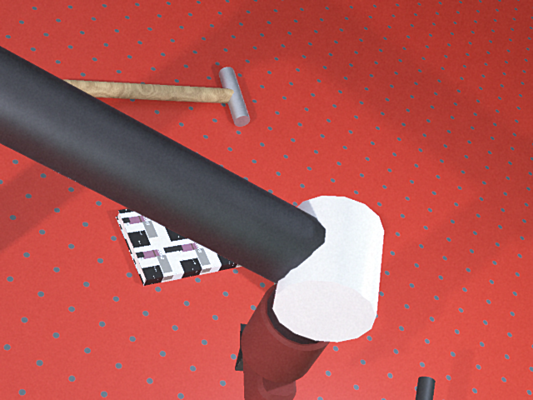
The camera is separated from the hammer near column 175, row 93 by five feet.
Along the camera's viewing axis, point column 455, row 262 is five feet out.
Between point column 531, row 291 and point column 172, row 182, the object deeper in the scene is point column 531, row 291.
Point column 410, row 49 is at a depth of six feet.
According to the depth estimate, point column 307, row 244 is two feet from the camera.
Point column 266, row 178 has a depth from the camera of four feet.
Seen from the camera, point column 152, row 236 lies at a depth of four feet.
